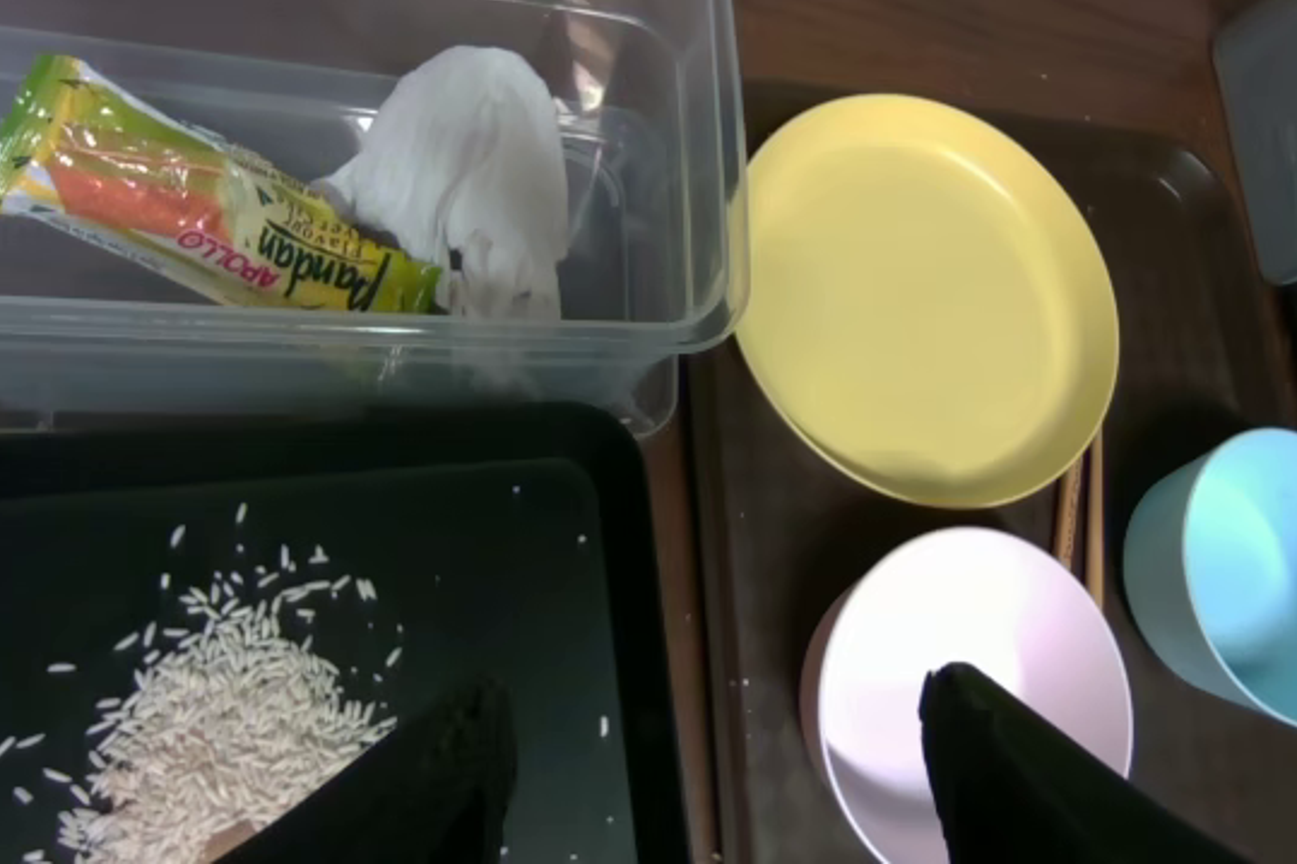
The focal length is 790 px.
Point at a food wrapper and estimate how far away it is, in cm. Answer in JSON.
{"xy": [123, 176], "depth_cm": 24.0}
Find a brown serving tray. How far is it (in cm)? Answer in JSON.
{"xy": [797, 528], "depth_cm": 30.4}
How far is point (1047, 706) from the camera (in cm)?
28.9
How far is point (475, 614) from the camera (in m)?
0.265
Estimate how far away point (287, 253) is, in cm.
25.5
